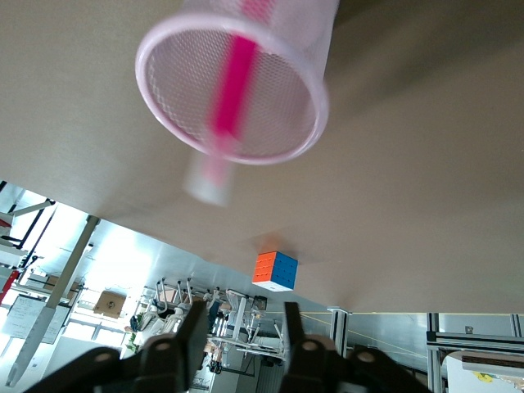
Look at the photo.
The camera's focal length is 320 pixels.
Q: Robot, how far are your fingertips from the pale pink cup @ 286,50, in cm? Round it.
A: roughly 13 centimeters
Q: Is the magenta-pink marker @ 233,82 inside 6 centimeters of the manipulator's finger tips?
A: nope
